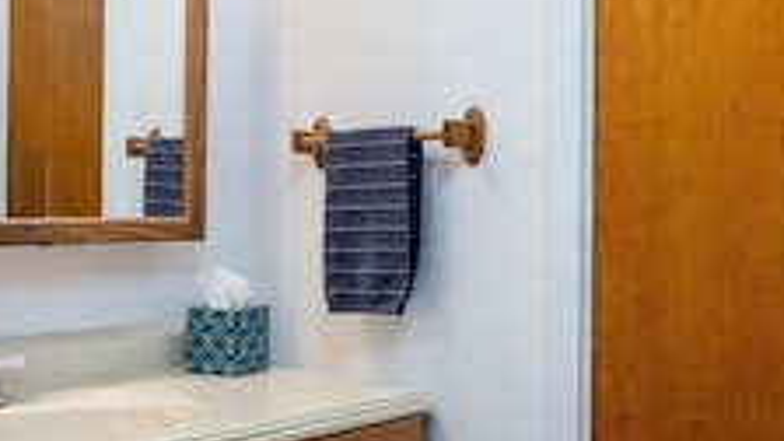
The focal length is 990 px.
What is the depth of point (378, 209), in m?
1.849
